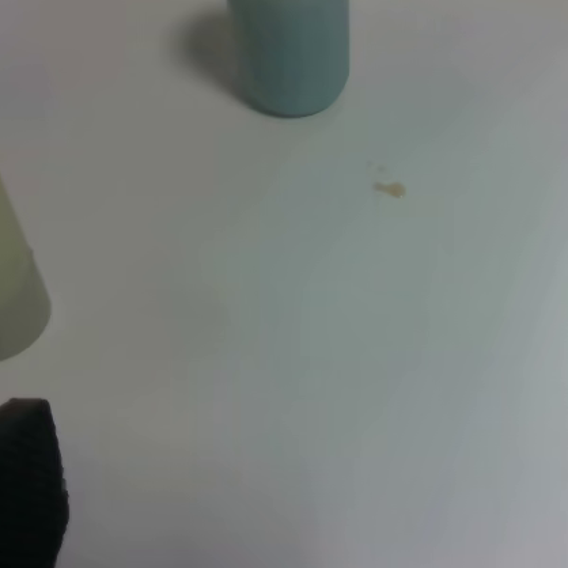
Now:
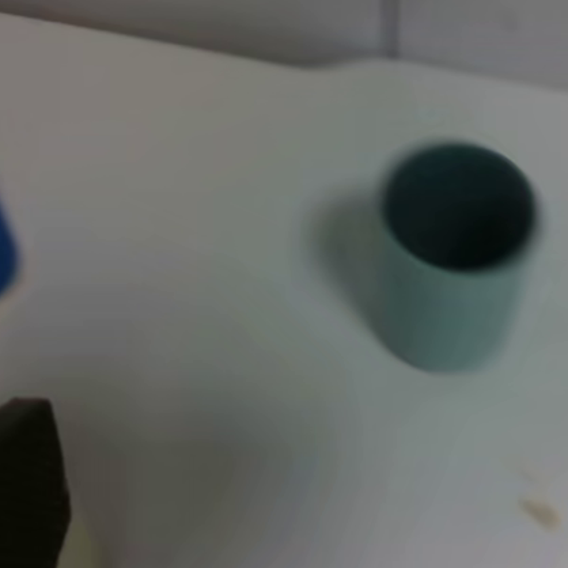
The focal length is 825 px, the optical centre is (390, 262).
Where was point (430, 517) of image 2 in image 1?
[314, 210]
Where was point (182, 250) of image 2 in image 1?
[66, 69]
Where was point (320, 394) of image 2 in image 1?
[208, 148]
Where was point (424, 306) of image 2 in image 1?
[274, 30]
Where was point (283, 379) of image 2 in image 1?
[175, 143]
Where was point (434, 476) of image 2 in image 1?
[312, 185]
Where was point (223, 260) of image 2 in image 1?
[104, 71]
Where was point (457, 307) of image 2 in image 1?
[301, 27]
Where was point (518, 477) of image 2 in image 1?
[379, 175]
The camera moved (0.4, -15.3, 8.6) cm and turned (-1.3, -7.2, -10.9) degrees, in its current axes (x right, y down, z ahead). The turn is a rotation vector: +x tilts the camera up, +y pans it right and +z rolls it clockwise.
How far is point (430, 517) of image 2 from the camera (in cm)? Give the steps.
Match in image 1: (314, 210)
Lens distortion: small
With the camera's turn undone = (314, 210) rotated by (1.3, 7.2, 10.9) degrees = (430, 188)
Disparity in y = 188 − 517 = -329 px
Pixels from centre = 188 − 262 = -74 px
Depth = (focal length × move down − pixels from centre × move ahead) / disparity = (825 × (-15.3) − (-74) × 8.6) / (-329) = (-12622.5 − (-636.4)) / (-329) = -11986.1 / (-329) = 36.4 cm
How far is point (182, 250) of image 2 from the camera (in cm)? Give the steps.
Match in image 1: (66, 69)
Lens distortion: small
With the camera's turn undone = (66, 69) rotated by (1.3, 7.2, 10.9) degrees = (220, 10)
Disparity in y = 10 − 250 = -240 px
Pixels from centre = 10 − 262 = -252 px
Depth = (focal length × move down − pixels from centre × move ahead) / disparity = (825 × (-15.3) − (-252) × 8.6) / (-240) = (-12622.5 − (-2167.2)) / (-240) = -10455.3 / (-240) = 43.6 cm
